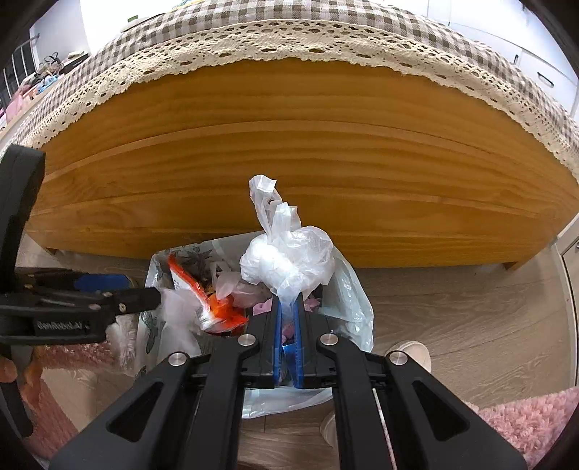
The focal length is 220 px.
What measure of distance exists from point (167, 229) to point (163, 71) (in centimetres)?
24.3

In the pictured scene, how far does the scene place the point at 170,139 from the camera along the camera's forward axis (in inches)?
6.93

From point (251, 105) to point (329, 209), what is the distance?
148mm

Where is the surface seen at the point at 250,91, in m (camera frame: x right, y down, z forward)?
(-0.029, -0.113, 0.141)

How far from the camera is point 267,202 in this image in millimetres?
132

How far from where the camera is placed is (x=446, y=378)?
12.39 inches

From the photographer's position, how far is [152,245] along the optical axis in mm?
360

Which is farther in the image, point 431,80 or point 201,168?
point 201,168

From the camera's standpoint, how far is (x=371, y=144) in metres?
0.175

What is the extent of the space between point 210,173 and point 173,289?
0.553 feet

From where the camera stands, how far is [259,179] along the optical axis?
0.129 metres

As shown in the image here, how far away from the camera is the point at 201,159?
0.199m

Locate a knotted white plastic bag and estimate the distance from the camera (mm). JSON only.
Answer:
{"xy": [290, 253], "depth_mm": 124}

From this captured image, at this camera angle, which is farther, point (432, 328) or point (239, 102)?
point (432, 328)

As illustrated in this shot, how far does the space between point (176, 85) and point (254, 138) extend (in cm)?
8.5

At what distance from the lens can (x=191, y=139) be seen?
17.8 centimetres

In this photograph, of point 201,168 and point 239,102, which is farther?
point 201,168

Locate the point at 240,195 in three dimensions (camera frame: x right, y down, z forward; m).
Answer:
(-0.053, -0.050, 0.243)
